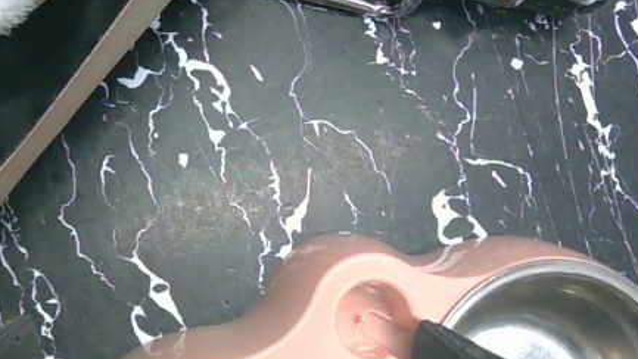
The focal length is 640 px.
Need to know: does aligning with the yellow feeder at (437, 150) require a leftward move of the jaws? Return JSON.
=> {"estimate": null}
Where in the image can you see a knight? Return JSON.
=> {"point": null}
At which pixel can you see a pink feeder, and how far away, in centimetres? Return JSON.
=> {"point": [327, 327], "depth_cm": 27.4}
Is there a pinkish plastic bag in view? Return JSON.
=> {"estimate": false}
